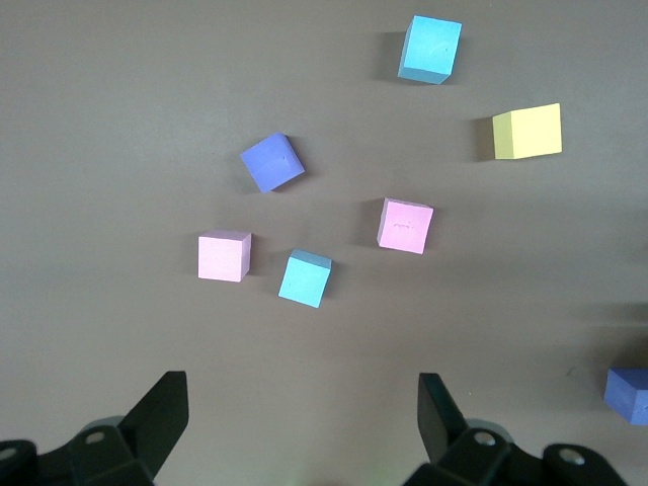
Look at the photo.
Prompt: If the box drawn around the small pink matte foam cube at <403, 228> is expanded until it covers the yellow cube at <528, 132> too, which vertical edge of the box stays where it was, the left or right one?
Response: left

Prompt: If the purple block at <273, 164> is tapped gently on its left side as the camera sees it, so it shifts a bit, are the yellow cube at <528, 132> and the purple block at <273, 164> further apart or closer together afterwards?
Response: closer together

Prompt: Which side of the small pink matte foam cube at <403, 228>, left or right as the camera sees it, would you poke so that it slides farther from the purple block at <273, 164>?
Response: left

